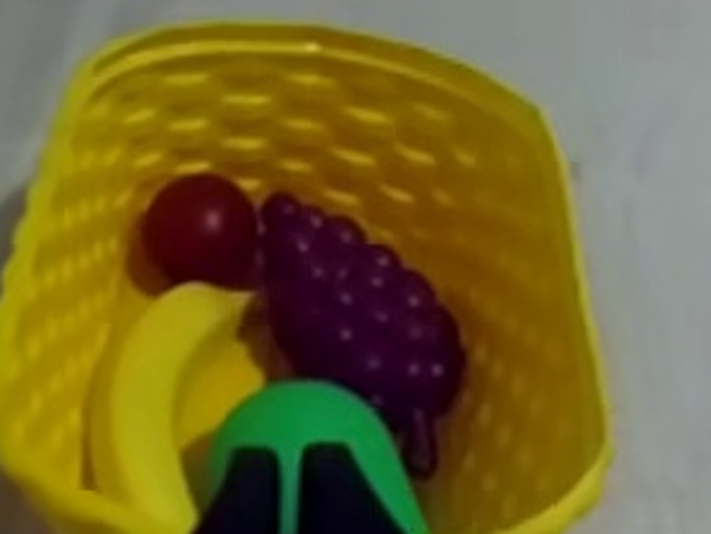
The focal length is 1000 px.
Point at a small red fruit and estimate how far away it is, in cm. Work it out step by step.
Pixel: (198, 227)
Opposite edges: (139, 226), (257, 234)
Apparent span = sqrt((257 - 139)^2 + (234 - 226)^2) = 118 px
True span ≈ 5.1 cm
Distance from the camera = focal length * true span / apparent span = 1000 * 5.1 / 118 = 43.2 cm
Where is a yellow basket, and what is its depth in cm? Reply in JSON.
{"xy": [291, 60], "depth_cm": 41.1}
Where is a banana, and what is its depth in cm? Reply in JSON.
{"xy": [145, 394], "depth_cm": 36.8}
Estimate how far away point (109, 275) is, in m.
0.412
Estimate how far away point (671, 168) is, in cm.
52.7
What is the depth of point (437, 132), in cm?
41.3
